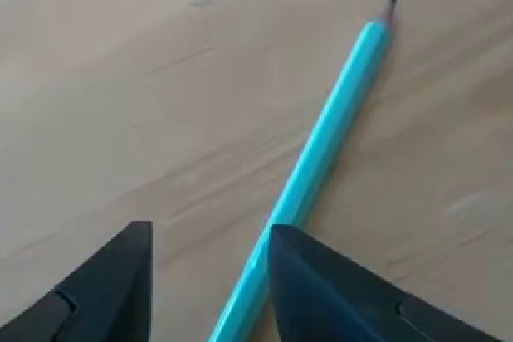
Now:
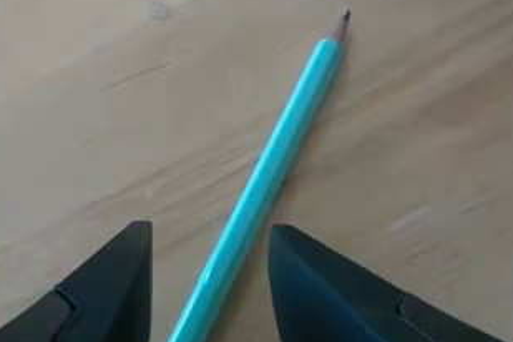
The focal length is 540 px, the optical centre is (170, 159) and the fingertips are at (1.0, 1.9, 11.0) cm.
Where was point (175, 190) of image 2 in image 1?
[219, 176]
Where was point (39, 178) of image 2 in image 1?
[79, 166]
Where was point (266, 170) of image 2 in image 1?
[313, 155]
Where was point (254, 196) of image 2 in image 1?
[301, 182]
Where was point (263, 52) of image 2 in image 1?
[307, 36]
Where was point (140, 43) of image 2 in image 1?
[180, 31]
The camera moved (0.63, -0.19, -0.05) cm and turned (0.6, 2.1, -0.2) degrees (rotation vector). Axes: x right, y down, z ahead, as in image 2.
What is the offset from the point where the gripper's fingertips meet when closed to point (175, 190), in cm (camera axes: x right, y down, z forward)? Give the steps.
Same point in image 1: (219, 176)
Lens distortion: small
With the camera's turn undone = (219, 176) rotated by (-0.6, -2.1, 0.2) degrees = (199, 182)
Disparity in x = 199 - 175 = 24 px
Pixels from centre = 199 - 170 = 29 px
Depth = (focal length * move right - pixels from centre * move ahead) / disparity = (540 * 0.63 - 29 * (-0.05)) / 24 = (340.2 - (-1.45)) / 24 = 341.65 / 24 = 14.2 cm
Right of the camera = (x - centre x) * depth / focal length = (175 - 170) * 14.2 / 540 = 0.1 cm
Down from the camera = (y - centre y) * depth / focal length = (190 - 159) * 14.2 / 540 = 0.8 cm
From the fingertips = (right, down, depth) - fingertips = (0.1, 0.8, 14.2) - (1.0, 1.9, 11.0) = (-0.9, -1.1, 3.2) cm
If I closed now, would that point be between the fingertips? no
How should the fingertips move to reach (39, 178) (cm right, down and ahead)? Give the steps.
Same point in image 1: (79, 166)
Lens distortion: small, but the parallax is too slight for a reliable depth
Depth ~ 15.3 cm
Right of the camera = (x - centre x) * depth / focal length = (39 - 170) * 15.3 / 540 = -3.7 cm
Down from the camera = (y - centre y) * depth / focal length = (178 - 159) * 15.3 / 540 = 0.5 cm
From the fingertips = (right, down, depth) - fingertips = (-3.7, 0.5, 15.3) - (1.0, 1.9, 11.0) = (-4.7, -1.4, 4.3) cm
If I closed now, would that point be between the fingertips? no
